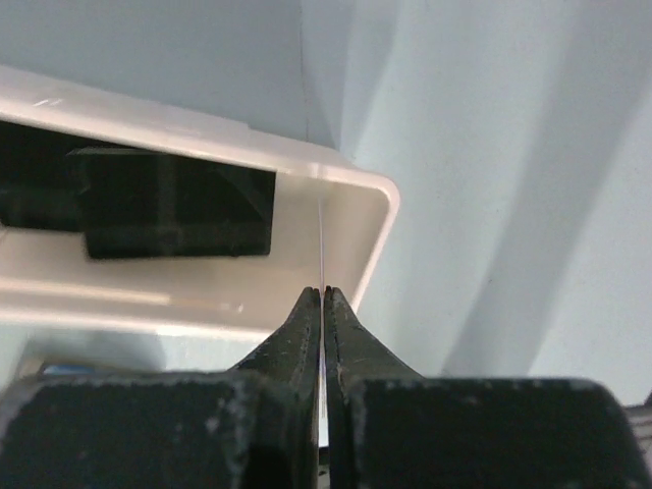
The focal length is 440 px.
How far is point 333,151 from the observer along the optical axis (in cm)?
24.1

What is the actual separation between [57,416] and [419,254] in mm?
286

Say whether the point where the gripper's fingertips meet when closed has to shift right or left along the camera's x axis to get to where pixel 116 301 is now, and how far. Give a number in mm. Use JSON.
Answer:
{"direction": "left", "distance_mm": 98}

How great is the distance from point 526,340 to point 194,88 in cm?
33.8

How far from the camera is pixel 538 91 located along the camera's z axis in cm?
26.7

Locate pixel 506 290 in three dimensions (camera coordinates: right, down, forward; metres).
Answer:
(0.144, 0.037, 0.347)

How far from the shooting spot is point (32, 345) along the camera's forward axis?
0.262 metres

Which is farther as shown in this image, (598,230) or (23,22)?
(598,230)

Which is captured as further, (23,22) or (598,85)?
(598,85)

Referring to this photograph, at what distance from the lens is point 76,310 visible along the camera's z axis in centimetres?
19.4

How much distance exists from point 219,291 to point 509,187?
0.665 ft

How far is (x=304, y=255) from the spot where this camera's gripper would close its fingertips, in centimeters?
12.0

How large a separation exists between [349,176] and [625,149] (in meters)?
0.234

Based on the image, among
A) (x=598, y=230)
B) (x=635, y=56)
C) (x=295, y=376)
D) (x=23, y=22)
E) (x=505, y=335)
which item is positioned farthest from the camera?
(x=505, y=335)

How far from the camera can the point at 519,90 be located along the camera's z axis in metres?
0.263

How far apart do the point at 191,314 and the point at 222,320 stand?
1.6 centimetres

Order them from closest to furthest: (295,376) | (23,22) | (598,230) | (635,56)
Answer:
(295,376) < (23,22) < (635,56) < (598,230)

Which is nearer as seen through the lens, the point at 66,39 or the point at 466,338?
the point at 66,39

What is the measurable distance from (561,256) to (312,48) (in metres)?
0.253

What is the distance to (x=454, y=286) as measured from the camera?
0.330m

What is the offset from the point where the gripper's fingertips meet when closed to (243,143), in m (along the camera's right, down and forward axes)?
(-0.033, -0.060, 0.035)

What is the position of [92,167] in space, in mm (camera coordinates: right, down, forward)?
(-100, -33, 185)

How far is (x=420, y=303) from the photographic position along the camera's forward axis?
330 millimetres

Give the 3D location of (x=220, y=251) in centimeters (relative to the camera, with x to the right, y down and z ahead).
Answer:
(-5.3, 0.3, 21.9)

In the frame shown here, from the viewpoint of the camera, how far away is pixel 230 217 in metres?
0.212

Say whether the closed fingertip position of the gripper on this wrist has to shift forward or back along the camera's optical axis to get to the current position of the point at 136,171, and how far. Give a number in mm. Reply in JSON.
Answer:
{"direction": "forward", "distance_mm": 41}

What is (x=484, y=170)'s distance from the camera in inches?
11.22
